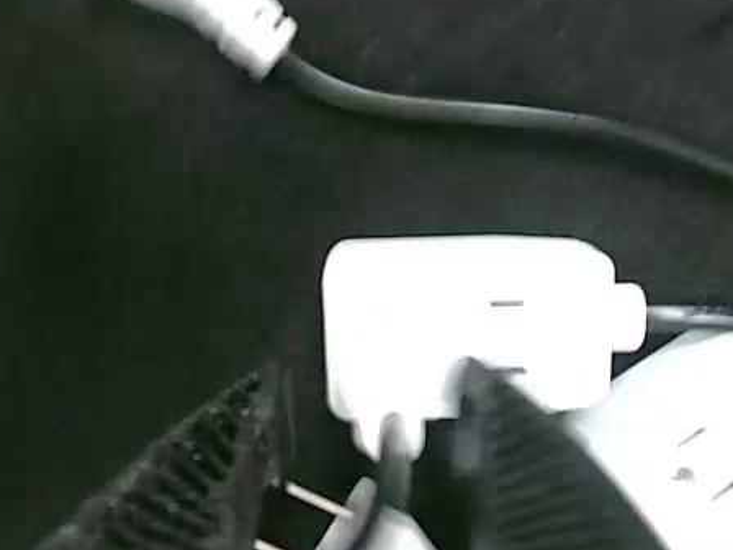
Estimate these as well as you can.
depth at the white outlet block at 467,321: 5.2 in
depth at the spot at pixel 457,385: 5.2 in
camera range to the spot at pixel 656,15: 5.4 in
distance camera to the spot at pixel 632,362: 5.7 in
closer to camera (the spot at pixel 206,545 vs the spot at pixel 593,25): the spot at pixel 206,545
